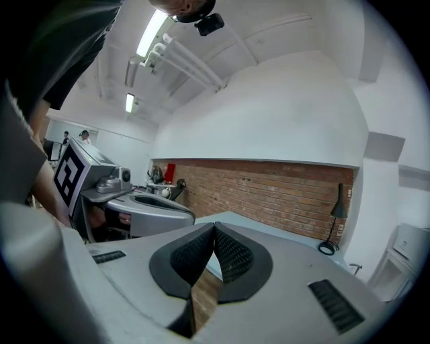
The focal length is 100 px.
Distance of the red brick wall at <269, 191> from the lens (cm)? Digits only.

98

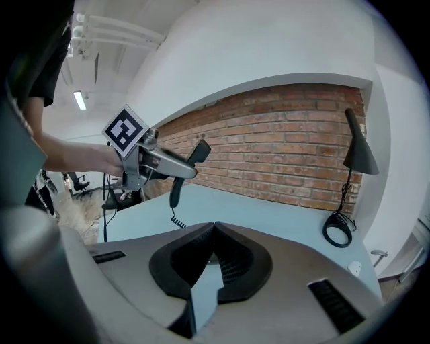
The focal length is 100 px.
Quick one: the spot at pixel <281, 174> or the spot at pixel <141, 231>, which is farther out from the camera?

spot at pixel <281, 174>

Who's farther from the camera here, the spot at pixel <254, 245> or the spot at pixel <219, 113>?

spot at pixel <219, 113>

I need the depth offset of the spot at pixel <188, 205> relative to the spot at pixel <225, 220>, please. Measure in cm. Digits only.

14

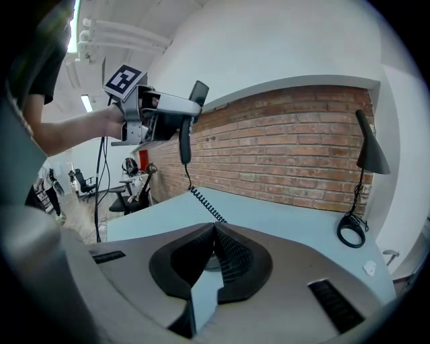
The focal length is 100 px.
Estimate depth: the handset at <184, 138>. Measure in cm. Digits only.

19

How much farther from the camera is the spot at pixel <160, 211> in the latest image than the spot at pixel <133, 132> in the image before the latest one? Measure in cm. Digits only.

44

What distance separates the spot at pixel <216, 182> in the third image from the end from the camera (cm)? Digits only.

148

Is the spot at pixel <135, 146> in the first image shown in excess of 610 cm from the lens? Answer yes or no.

no

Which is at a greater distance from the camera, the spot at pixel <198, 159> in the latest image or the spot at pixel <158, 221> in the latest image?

spot at pixel <198, 159> in the latest image

